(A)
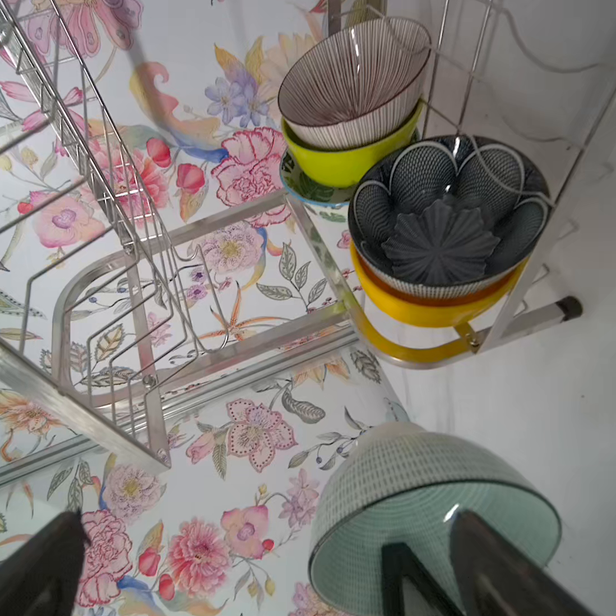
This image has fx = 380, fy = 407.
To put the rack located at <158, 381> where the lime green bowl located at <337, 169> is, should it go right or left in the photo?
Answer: right
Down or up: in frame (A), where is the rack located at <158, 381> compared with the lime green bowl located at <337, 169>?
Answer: down
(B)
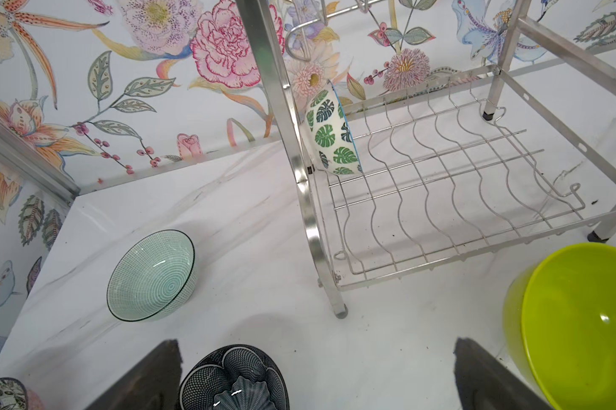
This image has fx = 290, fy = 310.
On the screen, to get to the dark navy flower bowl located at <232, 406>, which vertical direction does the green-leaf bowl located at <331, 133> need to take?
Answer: down
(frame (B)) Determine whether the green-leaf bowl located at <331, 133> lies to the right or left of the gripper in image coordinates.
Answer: right
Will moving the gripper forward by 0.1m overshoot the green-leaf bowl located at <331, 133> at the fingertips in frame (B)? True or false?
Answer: false
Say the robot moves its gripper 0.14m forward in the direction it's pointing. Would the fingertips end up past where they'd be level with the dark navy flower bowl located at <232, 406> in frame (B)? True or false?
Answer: true
